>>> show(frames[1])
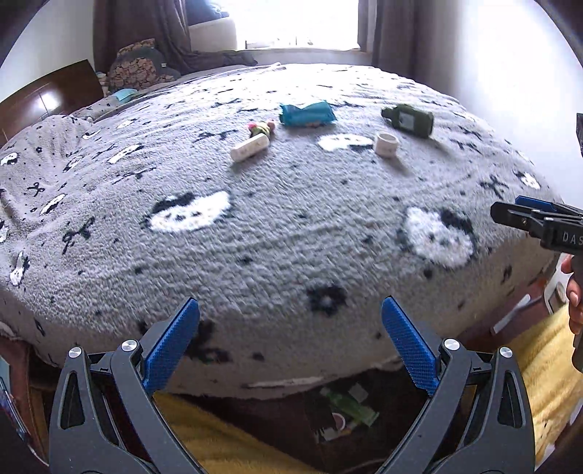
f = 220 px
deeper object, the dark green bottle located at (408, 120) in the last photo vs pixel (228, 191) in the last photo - the dark green bottle located at (408, 120) in the last photo
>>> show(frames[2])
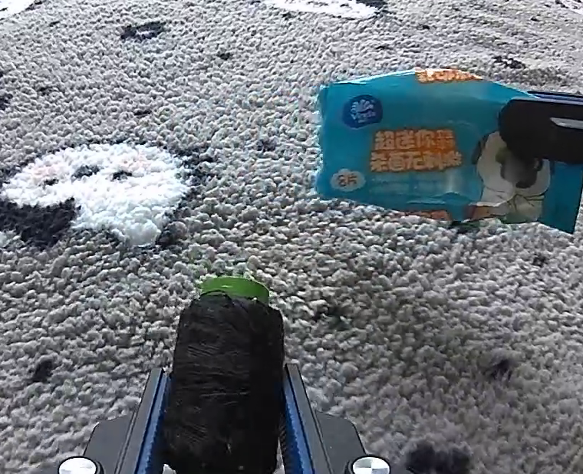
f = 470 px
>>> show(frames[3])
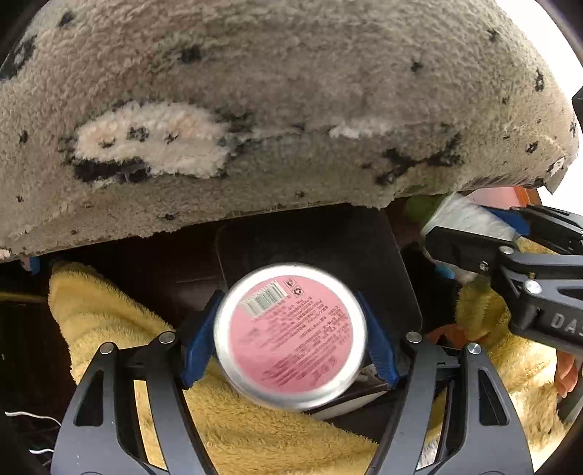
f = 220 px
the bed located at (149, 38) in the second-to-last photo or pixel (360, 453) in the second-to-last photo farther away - the bed located at (149, 38) in the second-to-last photo
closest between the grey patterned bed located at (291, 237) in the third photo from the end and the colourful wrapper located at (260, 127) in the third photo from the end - the grey patterned bed
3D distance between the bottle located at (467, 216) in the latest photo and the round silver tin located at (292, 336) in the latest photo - 4.2 inches
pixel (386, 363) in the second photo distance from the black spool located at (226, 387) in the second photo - 2.7 inches
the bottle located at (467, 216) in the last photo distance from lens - 3.7 inches
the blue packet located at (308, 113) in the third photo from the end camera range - 13.3 inches
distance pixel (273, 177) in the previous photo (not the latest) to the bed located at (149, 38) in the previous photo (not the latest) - 5.6 inches
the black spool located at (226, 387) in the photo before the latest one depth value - 3.9 inches
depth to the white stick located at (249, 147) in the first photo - 10.5 inches
